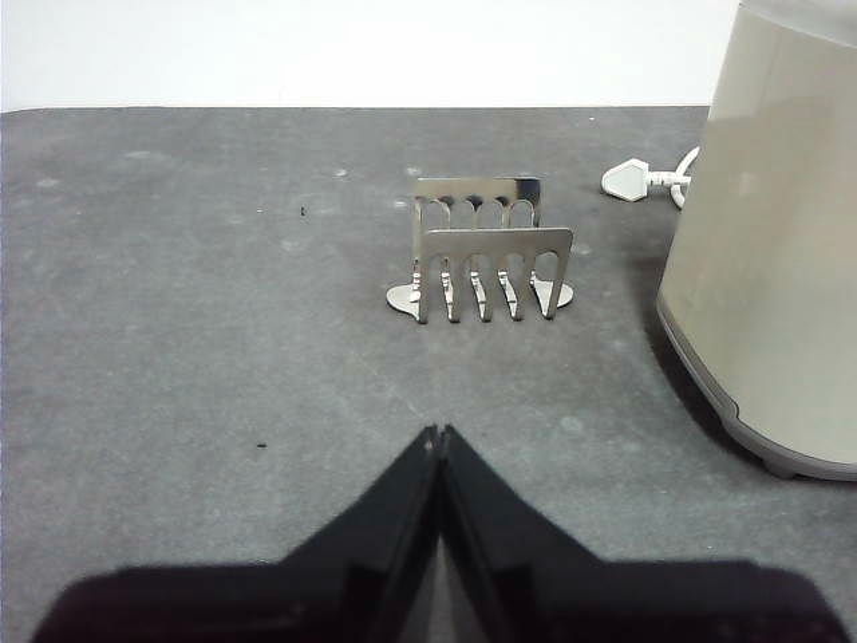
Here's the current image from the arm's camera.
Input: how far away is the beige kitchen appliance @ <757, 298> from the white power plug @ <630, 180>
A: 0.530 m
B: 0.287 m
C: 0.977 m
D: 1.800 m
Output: B
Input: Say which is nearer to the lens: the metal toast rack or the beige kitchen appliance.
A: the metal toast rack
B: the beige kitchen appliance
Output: B
